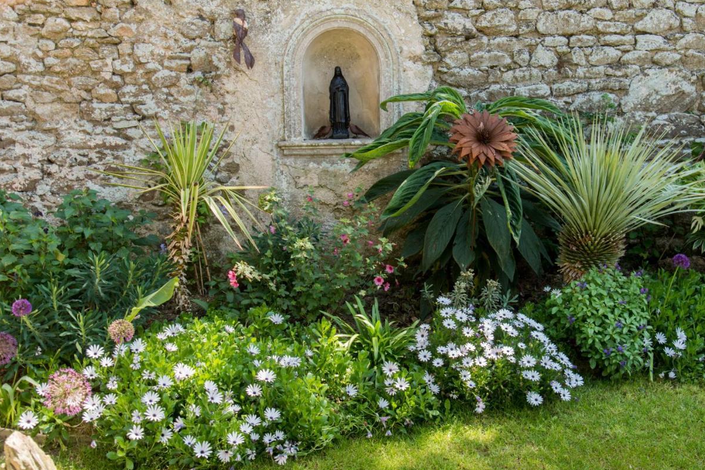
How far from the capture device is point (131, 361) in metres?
2.49

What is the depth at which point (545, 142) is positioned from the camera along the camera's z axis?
11.8 feet

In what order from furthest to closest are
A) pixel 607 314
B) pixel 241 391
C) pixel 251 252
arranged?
pixel 251 252, pixel 607 314, pixel 241 391

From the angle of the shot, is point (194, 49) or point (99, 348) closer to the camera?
point (99, 348)

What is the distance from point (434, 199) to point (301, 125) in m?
1.17

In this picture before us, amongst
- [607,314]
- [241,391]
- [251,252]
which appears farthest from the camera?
[251,252]

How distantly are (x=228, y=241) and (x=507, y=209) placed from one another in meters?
2.03

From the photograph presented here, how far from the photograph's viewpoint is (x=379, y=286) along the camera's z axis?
11.2ft

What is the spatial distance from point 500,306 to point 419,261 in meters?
0.75

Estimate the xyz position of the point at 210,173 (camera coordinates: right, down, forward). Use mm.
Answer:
(-1039, -448, 4003)

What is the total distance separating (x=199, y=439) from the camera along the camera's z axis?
2.18 metres

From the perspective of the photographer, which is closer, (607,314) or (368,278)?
(607,314)

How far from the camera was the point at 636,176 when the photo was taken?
3187mm

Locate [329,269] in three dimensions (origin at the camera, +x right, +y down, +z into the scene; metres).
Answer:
(-0.14, 0.21, 3.29)

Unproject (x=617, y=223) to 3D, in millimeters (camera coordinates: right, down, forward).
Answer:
(1572, -70, 3195)

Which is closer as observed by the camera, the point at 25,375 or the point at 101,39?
the point at 25,375

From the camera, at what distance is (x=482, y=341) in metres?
2.75

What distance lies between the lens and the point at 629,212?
3218 mm

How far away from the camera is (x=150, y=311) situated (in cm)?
305

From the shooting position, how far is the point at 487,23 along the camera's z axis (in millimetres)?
3973

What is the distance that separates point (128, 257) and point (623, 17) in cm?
383

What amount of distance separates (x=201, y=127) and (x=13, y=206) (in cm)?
130

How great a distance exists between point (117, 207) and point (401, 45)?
235 centimetres
